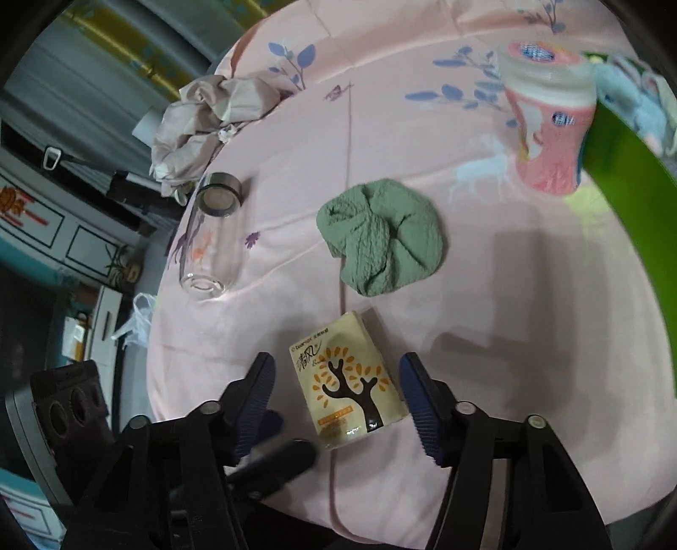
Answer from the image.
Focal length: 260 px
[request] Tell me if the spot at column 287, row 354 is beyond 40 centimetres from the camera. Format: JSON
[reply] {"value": false}
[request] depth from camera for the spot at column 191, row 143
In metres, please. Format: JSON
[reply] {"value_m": 0.446}
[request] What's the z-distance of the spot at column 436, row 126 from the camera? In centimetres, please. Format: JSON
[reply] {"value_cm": 21.0}
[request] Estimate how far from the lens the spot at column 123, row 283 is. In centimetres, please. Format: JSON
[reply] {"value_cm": 160.7}
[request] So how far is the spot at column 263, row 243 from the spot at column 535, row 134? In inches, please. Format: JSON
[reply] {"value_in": 10.6}
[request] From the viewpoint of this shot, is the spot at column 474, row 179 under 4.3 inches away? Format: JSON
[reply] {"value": false}
